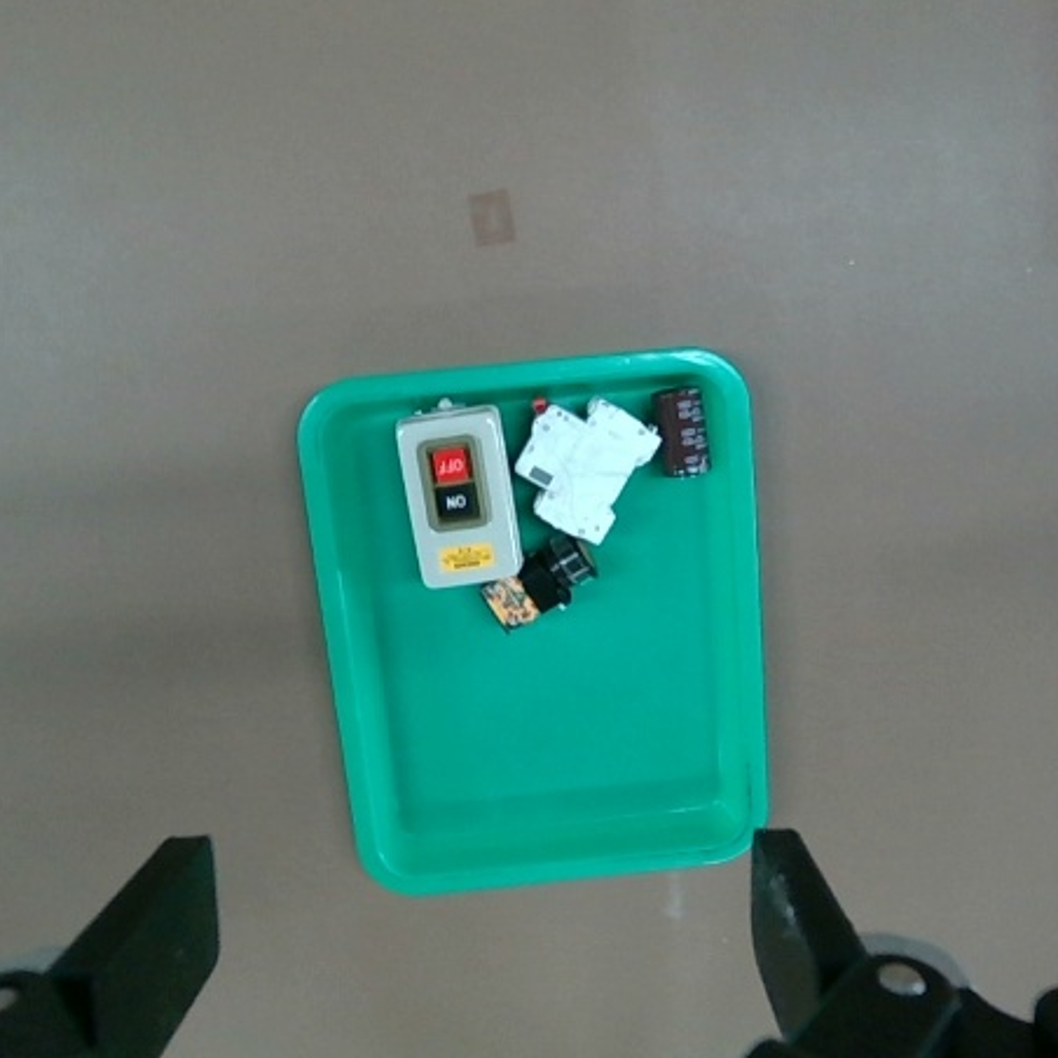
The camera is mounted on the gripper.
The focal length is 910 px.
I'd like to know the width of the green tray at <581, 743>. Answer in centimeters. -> Something like 26.2 centimeters.
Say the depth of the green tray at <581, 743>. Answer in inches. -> It's about 23.4 inches away.
